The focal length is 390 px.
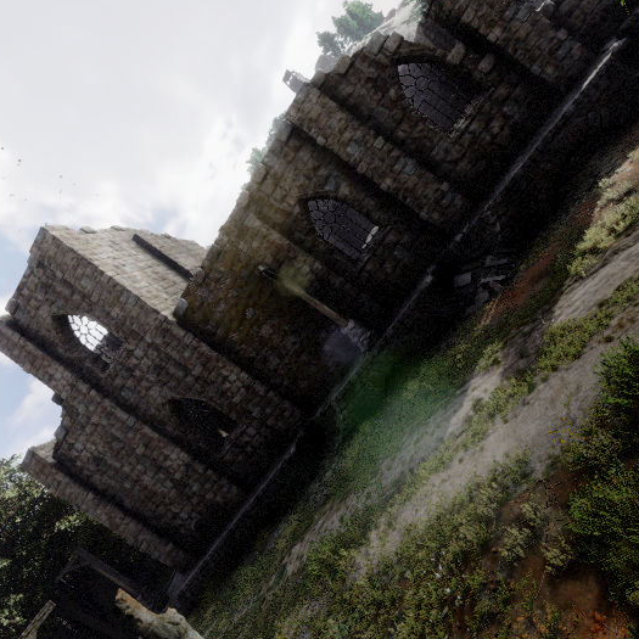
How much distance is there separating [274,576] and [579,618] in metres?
9.46

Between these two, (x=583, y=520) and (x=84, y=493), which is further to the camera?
(x=84, y=493)

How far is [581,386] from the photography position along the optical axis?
19.9ft

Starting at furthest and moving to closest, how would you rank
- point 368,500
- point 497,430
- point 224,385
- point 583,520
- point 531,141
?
point 224,385 > point 531,141 > point 368,500 > point 497,430 > point 583,520

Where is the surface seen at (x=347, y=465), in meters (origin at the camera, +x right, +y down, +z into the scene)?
(0.83, 4.37, 11.87)

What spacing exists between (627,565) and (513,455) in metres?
2.35

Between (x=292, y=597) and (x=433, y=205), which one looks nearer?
(x=292, y=597)

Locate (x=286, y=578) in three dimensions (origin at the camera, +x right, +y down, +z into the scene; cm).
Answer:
(-91, 706, 1086)

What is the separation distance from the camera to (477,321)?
1099 cm

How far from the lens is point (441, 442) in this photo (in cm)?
862

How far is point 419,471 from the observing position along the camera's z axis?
28.0 feet

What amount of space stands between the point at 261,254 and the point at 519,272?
27.9ft

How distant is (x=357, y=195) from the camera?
13.7 meters

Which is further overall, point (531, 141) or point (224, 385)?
point (224, 385)

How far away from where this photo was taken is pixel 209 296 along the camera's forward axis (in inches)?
601

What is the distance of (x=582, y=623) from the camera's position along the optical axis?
13.8ft

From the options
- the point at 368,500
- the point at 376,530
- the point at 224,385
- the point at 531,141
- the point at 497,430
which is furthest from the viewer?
the point at 224,385

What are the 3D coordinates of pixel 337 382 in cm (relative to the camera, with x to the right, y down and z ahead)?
(70, 244, 1530)

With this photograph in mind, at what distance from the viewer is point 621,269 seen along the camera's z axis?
7040 millimetres

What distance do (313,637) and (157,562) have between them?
26.1 metres

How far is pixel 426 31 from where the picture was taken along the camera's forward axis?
23992mm

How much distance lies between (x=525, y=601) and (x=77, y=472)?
1941 cm

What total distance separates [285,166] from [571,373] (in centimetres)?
1098
